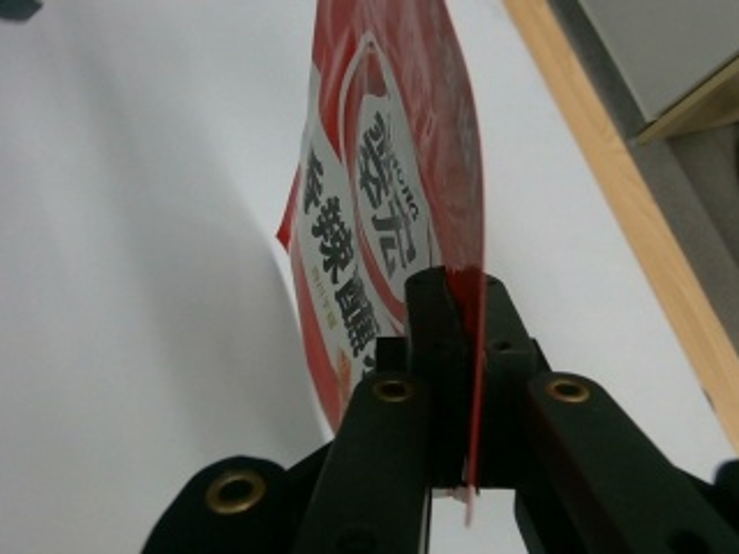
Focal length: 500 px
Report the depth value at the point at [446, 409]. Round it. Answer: Depth: 8 cm.
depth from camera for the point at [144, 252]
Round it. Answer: It's roughly 28 cm from the lens.
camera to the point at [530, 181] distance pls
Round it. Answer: Roughly 39 cm from the viewpoint.
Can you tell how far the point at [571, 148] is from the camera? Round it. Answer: The camera is 42 cm from the point at [571, 148].
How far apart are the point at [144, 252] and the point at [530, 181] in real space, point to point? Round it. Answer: Approximately 28 cm.
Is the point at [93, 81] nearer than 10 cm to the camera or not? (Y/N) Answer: N
